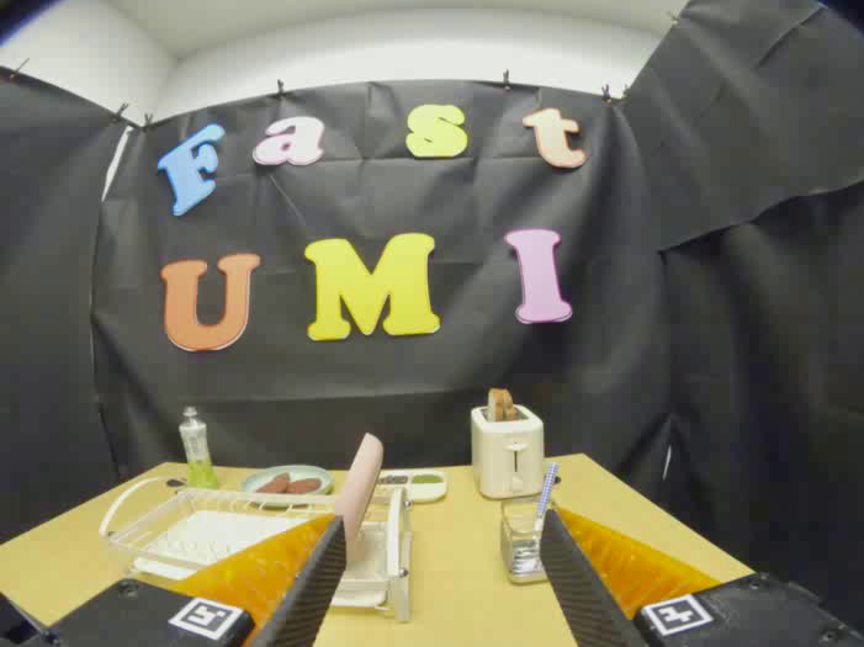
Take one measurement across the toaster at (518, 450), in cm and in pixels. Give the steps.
True size ≈ 13.6 cm
Opposite edges: (473, 453), (544, 449)
Size in the image = √((544 − 473)² + (453 − 449)²) = 71 px
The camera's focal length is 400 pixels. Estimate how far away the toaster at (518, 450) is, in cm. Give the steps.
Distance from the camera = focal length × true size ÷ size in the image = 400 × 13.6 ÷ 71 = 76.6 cm
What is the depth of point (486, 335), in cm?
107.2
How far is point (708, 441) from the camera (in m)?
0.891
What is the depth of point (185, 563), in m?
0.361
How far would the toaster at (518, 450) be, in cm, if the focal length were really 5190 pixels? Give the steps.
Distance from the camera = focal length × true size ÷ size in the image = 5190 × 13.6 ÷ 71 = 994.1 cm
